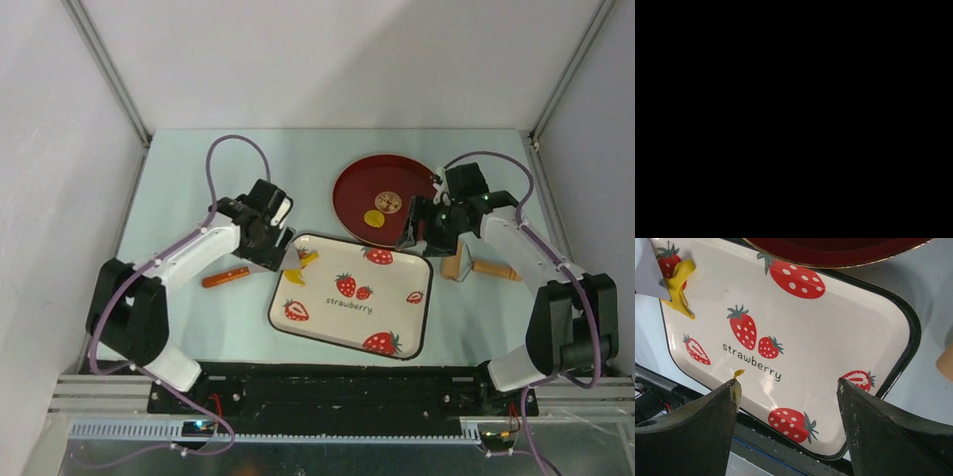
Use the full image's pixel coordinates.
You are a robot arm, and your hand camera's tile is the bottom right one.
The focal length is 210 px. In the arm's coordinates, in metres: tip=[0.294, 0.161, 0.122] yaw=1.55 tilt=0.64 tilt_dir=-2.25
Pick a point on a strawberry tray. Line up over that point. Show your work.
Strawberry tray: at (854, 337)
Where the gripper would land: (838, 331)
Gap right in the image: about 0.017 m
Gap up in the image: about -0.003 m
Image right, in the arm's axes = (cos(yaw), sin(yaw)) = (cos(1.55), sin(1.55)) = (0.021, 1.000)
Image up, in the arm's axes = (-sin(yaw), cos(yaw)) = (-1.000, 0.021)
Move = gap right * image right + gap up * image up = 0.017 * (0.021, 1.000) + (-0.003) * (-1.000, 0.021) = (0.003, 0.017) m
Goal = tip + move = (0.294, 0.161) + (0.003, 0.017) = (0.297, 0.178) m
Distance to move = sqrt(0.003^2 + 0.017^2) = 0.017 m
Lined up before the move (within 0.02 m)? 0.017 < 0.02, so yes
